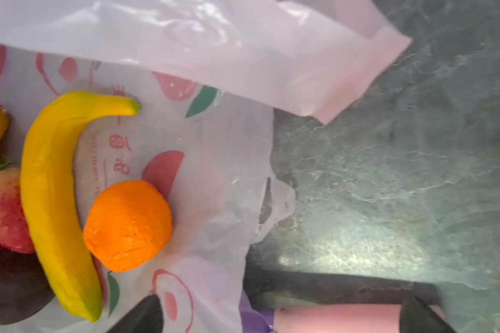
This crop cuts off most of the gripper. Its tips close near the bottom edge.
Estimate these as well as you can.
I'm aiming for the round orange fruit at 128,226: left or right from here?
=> left
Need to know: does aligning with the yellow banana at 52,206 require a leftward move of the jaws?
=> yes
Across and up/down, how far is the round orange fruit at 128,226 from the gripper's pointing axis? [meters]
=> left: 0.107 m; down: 0.041 m
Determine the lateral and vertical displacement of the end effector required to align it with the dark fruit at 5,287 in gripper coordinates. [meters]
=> left: 0.225 m; down: 0.103 m
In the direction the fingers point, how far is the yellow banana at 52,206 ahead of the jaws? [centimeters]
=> 12.2 cm
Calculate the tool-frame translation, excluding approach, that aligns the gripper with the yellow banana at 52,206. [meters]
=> left: 0.187 m; down: 0.048 m
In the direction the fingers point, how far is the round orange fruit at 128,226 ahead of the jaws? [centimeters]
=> 9.2 cm
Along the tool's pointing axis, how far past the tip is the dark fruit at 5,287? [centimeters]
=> 9.3 cm
